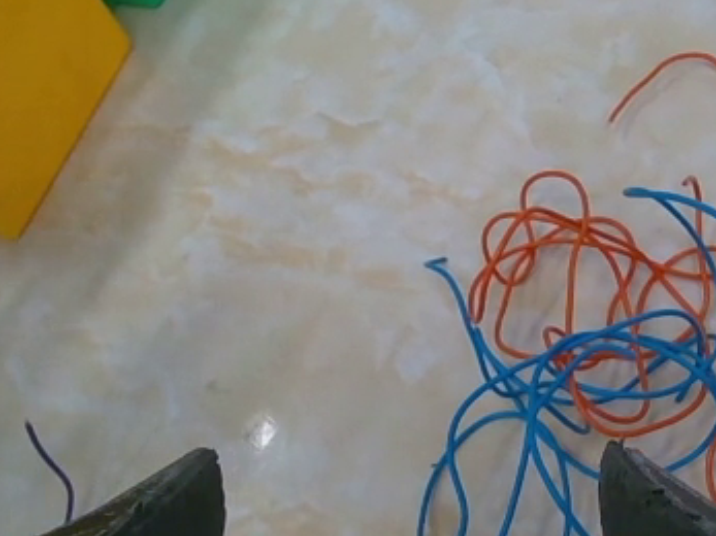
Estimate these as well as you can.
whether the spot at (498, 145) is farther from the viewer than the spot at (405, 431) yes
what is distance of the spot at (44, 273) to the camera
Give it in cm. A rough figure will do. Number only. 33
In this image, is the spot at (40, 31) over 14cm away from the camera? yes
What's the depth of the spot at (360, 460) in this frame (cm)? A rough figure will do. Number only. 26
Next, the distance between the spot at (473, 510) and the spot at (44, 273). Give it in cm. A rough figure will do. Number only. 19
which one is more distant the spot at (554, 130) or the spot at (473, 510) spot at (554, 130)
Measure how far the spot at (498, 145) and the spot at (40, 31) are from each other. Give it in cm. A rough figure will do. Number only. 17
